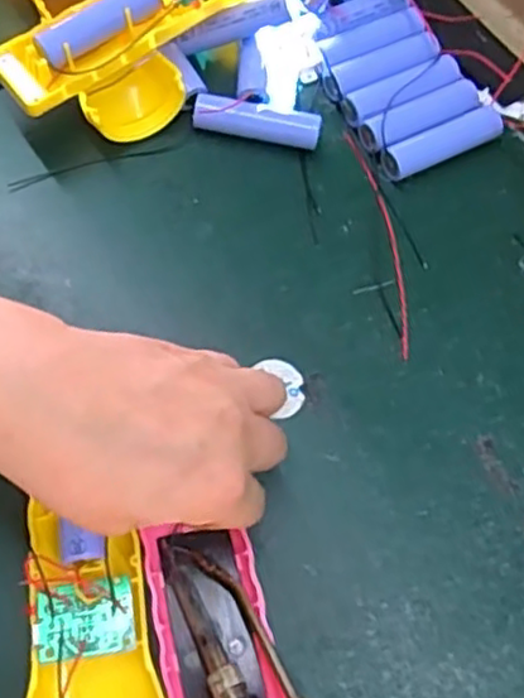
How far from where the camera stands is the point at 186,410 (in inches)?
10.13

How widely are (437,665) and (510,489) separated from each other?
7.9cm

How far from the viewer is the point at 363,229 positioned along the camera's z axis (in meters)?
0.388

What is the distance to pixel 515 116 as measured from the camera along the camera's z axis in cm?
41.2

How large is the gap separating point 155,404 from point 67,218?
0.534ft

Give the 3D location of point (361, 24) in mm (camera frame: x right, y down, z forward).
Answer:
(55, -179, 411)

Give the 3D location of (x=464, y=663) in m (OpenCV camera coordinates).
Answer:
(0.079, 0.123, 0.332)

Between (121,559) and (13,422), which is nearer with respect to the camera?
(13,422)

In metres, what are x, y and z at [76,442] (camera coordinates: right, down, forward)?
(-0.056, 0.027, 0.236)

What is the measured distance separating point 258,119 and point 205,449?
0.652 feet

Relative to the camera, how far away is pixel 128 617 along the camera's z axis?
11.85 inches

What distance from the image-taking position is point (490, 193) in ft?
1.323

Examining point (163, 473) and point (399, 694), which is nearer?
point (163, 473)

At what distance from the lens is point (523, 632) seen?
0.338 meters

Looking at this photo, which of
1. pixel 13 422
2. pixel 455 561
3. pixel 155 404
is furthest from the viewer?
pixel 455 561

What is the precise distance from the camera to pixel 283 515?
34.3cm

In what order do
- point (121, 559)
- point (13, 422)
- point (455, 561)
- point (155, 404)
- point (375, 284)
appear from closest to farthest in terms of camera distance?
1. point (13, 422)
2. point (155, 404)
3. point (121, 559)
4. point (455, 561)
5. point (375, 284)

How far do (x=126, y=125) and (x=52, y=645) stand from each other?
0.241m

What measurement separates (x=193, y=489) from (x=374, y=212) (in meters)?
0.195

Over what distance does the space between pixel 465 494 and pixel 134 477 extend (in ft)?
0.551

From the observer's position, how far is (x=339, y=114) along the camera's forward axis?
1.340ft

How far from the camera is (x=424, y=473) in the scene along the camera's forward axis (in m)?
0.355

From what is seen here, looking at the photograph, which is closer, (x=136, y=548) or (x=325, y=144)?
(x=136, y=548)
